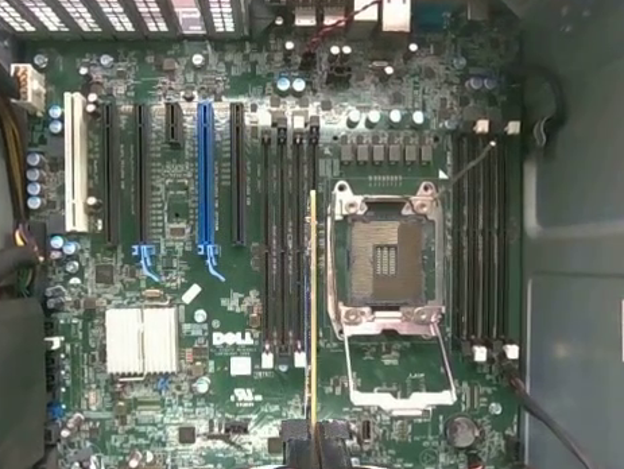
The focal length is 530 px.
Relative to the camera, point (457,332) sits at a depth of 34.9 cm.
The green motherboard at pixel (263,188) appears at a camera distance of 34.6 cm.
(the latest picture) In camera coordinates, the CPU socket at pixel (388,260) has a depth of 34.9 cm.
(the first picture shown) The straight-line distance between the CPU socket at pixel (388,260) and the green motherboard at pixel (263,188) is 9.4 cm.
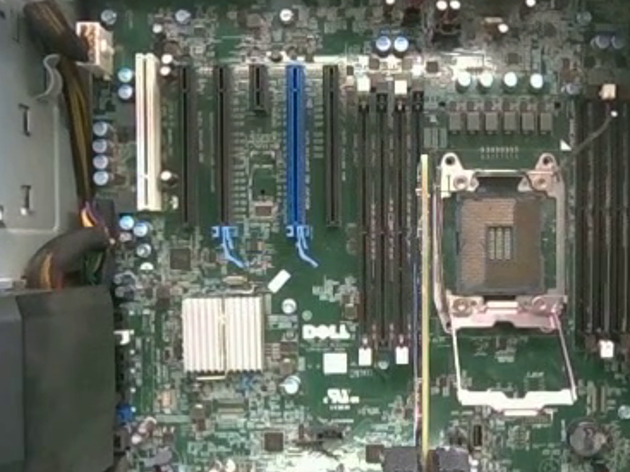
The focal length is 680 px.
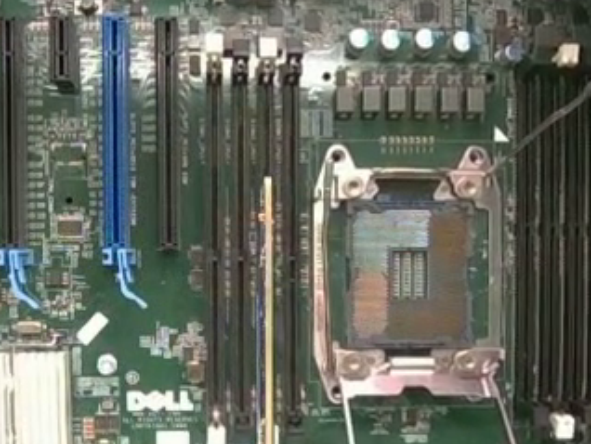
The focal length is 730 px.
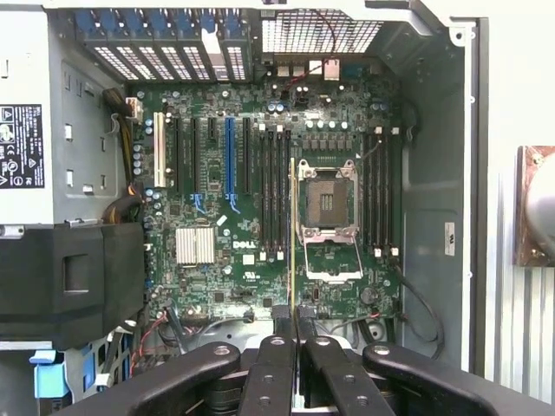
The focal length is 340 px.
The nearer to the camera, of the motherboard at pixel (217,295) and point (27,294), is point (27,294).
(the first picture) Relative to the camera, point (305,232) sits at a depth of 34.6 cm.
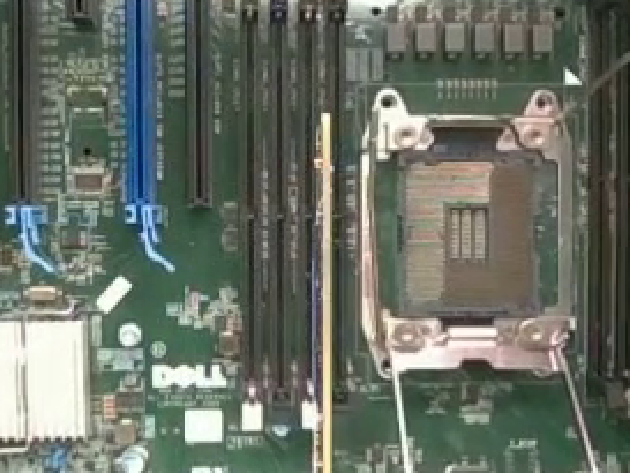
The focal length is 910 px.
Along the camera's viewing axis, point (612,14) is 33.0 cm out.
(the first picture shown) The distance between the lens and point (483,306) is 35.2 cm.
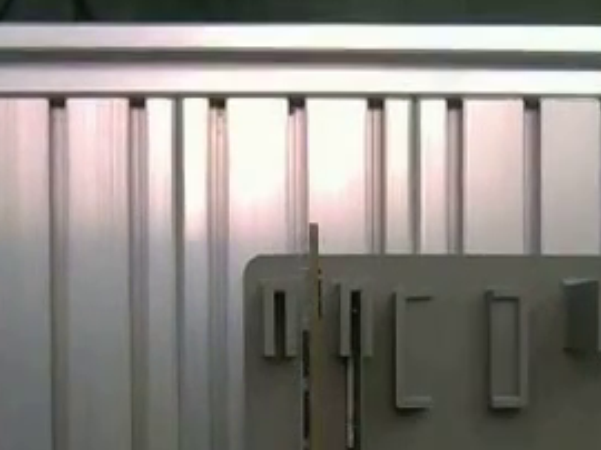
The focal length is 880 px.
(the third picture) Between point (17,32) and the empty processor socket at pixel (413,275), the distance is 18.4 cm.
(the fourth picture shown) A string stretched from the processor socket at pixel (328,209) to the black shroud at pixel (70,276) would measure 27.4 cm.
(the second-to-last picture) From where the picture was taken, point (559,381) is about 33.3 cm away.
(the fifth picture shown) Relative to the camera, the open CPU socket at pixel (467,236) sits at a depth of 32.8 cm.
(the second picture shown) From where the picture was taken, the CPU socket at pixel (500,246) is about 37.9 cm away.
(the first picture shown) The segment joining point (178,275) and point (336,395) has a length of 13.0 cm.
